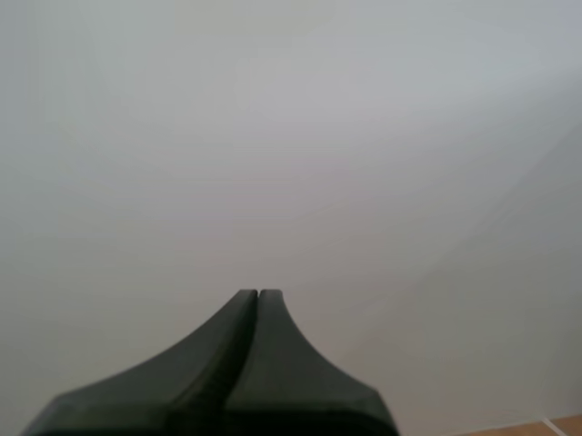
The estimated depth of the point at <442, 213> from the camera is 599 mm.
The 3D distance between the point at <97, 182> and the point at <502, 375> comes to 759 mm.
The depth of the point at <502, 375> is 633 mm.
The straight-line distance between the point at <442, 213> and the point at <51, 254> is 622 mm.
